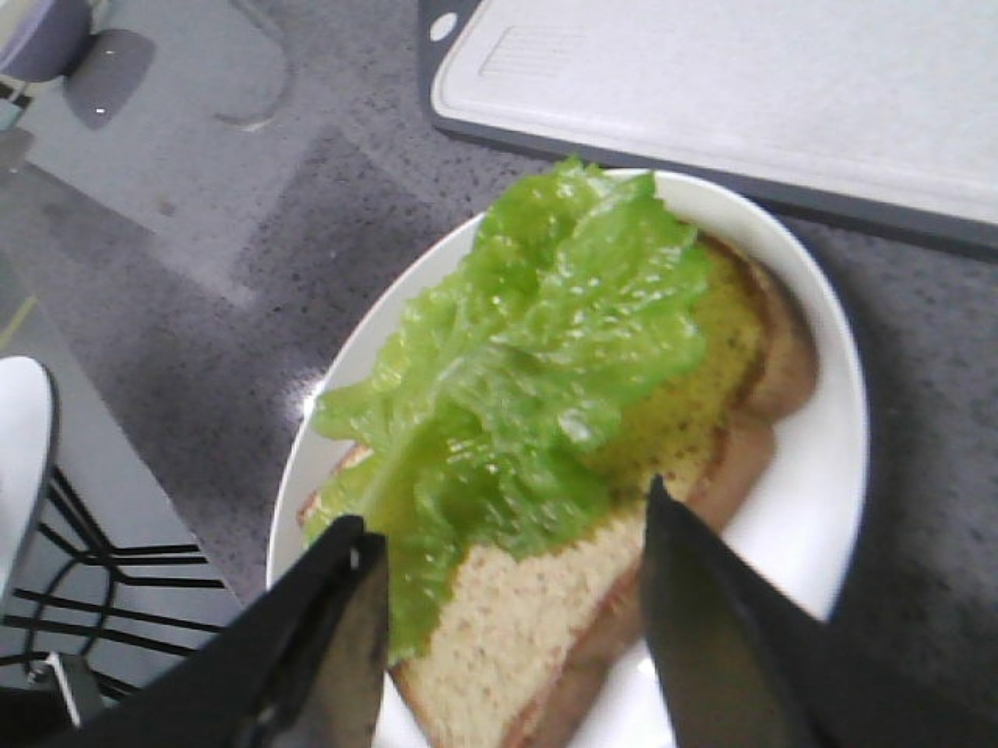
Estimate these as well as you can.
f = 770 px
To be in line with the lettuce at pixel [530, 359], the fingertips should slide 0.005 m to the right.
The distance from the camera to the lettuce at pixel [530, 359] comes out to 0.187 m.
The gripper-frame vertical offset from the gripper line to the lettuce at pixel [530, 359] comes out to 0.005 m up.
